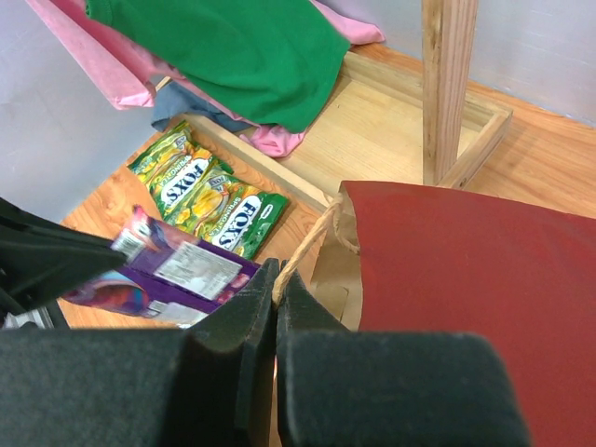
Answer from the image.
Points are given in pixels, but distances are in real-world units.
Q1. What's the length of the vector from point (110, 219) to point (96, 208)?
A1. The distance is about 5.1 cm.

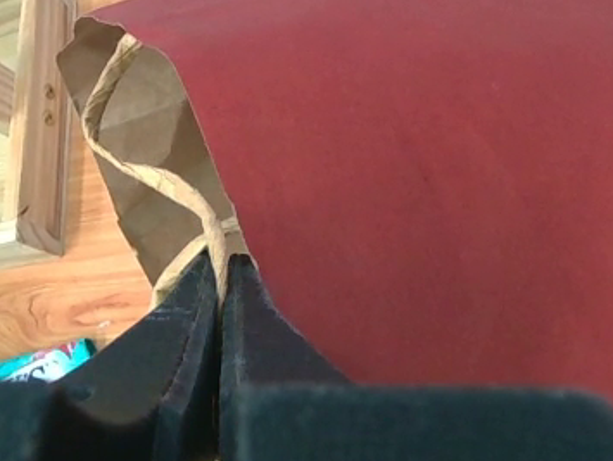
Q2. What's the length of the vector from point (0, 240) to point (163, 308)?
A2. The distance is about 40.2 cm.

